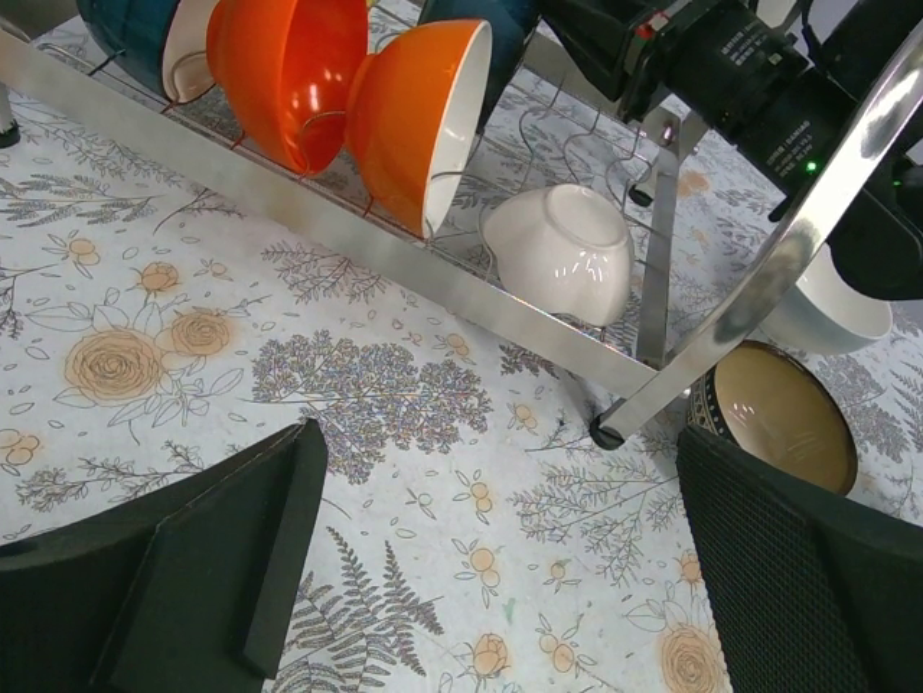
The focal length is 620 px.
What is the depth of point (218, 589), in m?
0.10
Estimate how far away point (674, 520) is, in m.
0.38
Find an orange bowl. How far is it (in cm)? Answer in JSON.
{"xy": [418, 83], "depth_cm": 28.5}
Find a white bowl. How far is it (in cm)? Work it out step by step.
Pixel: (554, 231)
Edges: (484, 225), (631, 269)
Size in pixels = √((631 - 484)² + (269 - 225)²) = 153 px
Actual size ≈ 8.8 cm
Depth = focal length × actual size / size in pixels = 620 × 8.8 / 153 = 35.7 cm
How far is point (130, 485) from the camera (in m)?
0.26
